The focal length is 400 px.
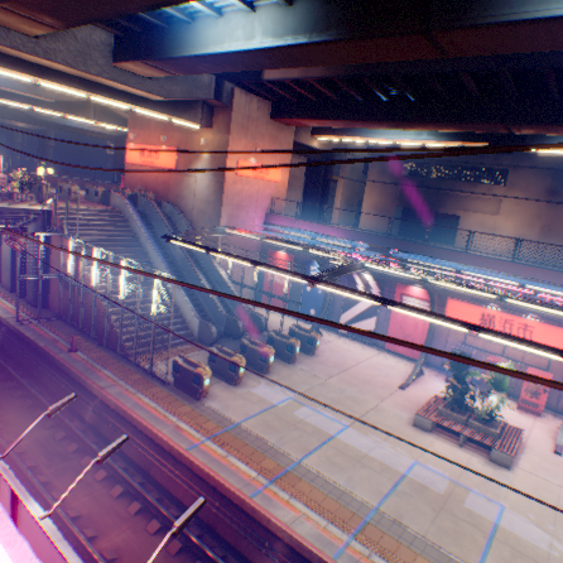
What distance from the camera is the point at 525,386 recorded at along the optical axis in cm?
1937

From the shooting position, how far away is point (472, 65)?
16794 millimetres

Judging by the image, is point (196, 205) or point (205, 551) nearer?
point (205, 551)

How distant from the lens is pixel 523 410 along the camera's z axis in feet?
63.7

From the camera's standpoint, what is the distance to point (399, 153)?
44.7 meters

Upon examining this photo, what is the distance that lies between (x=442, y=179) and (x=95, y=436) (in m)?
39.3

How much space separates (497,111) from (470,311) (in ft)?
34.4

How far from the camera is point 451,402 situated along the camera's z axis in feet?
55.4

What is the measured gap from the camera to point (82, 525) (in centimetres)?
1244

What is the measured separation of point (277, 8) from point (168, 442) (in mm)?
15572

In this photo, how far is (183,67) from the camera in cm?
1902

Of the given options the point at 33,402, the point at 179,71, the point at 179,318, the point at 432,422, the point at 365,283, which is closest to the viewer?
the point at 432,422

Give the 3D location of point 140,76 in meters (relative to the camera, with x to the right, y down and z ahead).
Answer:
(-7.32, -10.90, 21.97)

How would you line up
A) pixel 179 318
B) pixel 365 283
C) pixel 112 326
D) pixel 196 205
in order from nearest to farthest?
1. pixel 112 326
2. pixel 179 318
3. pixel 365 283
4. pixel 196 205

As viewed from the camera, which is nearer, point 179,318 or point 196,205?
point 179,318

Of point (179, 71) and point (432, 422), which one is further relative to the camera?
point (179, 71)

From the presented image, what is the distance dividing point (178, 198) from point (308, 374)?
56.8 feet

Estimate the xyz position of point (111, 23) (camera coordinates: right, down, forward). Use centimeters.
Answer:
(-774, -1198, 1926)

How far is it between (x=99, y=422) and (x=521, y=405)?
19.5m

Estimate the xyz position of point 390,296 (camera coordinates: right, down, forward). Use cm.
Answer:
(694, 88, 2478)

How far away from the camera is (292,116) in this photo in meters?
27.7

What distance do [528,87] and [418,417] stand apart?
52.4 feet

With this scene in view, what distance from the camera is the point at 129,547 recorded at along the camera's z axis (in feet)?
38.9
